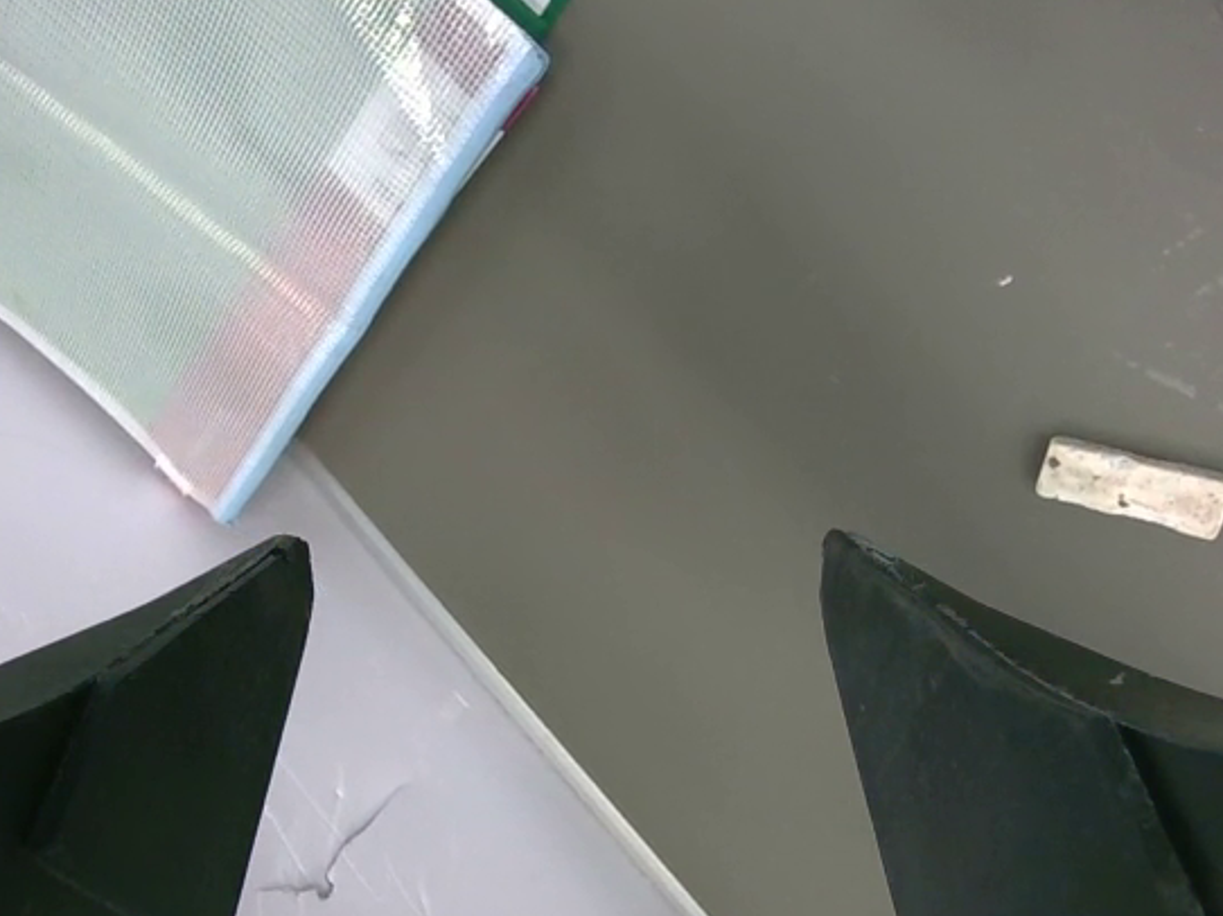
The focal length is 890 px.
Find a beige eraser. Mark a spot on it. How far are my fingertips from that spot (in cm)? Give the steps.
Where the fingertips would meet: pixel (560, 555), depth ≈ 14.9 cm
Beige eraser: pixel (1178, 497), depth ≈ 28.4 cm
Ahead = object depth - fingertip depth = 28.4 - 14.9 = 13.5 cm
Right of the fingertips ≈ 20.2 cm
Down from the fingertips ≈ -0.1 cm
Straight-line distance = √(ahead² + right² + down²) = √(13.5² + 20.2² + (-0.1)²) = 24.3 cm
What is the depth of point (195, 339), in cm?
45.5
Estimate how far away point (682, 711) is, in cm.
42.8
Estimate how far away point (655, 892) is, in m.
0.52
